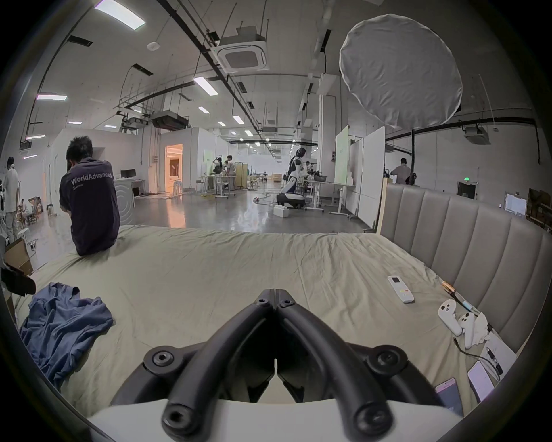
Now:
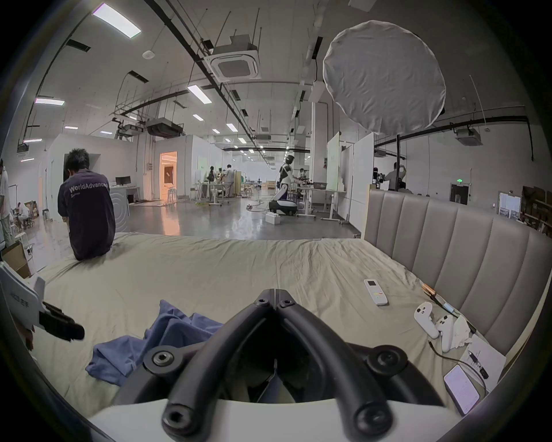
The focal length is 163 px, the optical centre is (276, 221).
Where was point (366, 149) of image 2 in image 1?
[377, 143]
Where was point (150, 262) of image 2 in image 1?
[158, 257]
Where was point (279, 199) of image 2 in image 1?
[286, 192]
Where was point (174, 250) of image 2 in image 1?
[184, 244]
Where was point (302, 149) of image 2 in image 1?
[308, 142]
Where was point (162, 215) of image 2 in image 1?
[167, 207]
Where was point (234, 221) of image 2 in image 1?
[240, 214]
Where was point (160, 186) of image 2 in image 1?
[165, 179]
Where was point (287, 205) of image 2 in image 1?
[295, 198]
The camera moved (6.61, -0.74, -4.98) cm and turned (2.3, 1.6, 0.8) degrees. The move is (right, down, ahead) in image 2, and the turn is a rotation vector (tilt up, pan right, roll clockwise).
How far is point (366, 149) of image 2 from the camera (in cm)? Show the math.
Match in image 1: (377, 143)
Lens distortion: too large to triangulate
Depth ≈ 238.6 cm
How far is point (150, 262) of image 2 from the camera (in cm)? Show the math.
Match in image 1: (158, 257)
Lens distortion: too large to triangulate
Depth ≈ 60.5 cm
